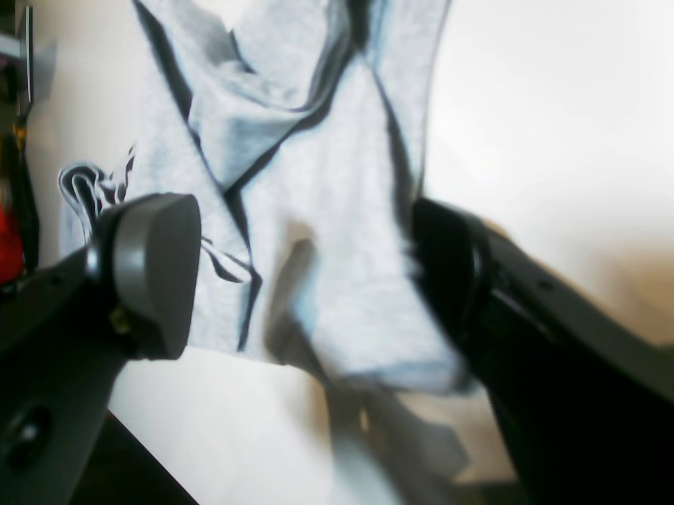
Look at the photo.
(1) What distance separates the surface at (116, 27) from the camera? I need it in inches. Return JSON.
Solution: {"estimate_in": 12.1}
(2) Of the surface at (131, 412) and the surface at (605, 170), is the latter farther from the camera? Return JSON.
Solution: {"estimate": false}
(3) Depth-wise, how much farther is the surface at (575, 121) than the surface at (119, 278)? I need it in inches. Return JSON.
Solution: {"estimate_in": 0.9}
